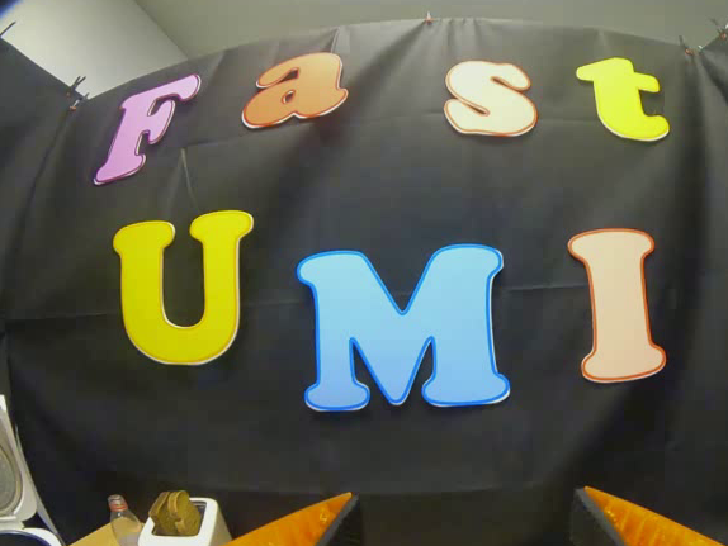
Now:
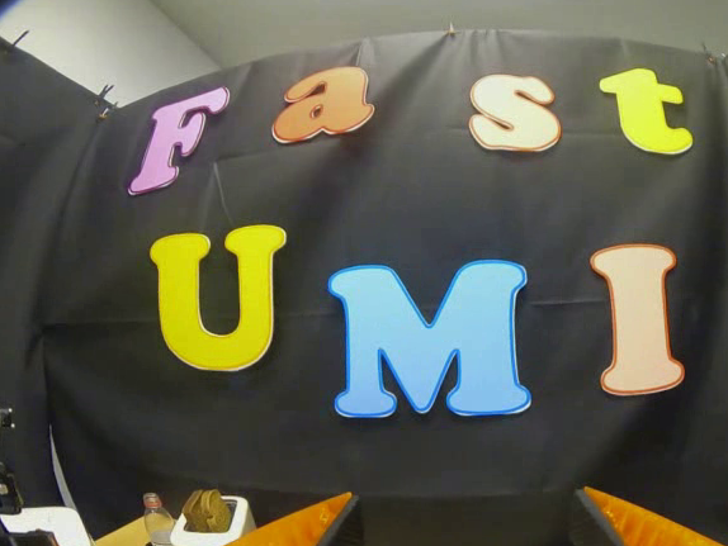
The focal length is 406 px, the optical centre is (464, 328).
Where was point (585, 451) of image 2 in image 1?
[567, 442]
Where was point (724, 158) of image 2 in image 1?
[701, 145]
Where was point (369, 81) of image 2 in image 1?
[343, 67]
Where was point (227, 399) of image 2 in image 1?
[193, 394]
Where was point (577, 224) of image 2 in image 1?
[554, 209]
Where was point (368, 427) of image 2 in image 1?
[341, 421]
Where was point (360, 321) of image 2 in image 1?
[330, 309]
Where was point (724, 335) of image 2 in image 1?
[705, 319]
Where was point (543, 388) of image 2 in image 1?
[522, 376]
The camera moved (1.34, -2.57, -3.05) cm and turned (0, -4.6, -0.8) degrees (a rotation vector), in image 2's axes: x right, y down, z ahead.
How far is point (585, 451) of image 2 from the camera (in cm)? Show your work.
Match in image 1: (567, 442)
Lens distortion: too large to triangulate
Depth: about 70.5 cm
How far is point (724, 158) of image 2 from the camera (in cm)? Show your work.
Match in image 1: (701, 145)
Lens distortion: too large to triangulate
Depth: about 73.2 cm
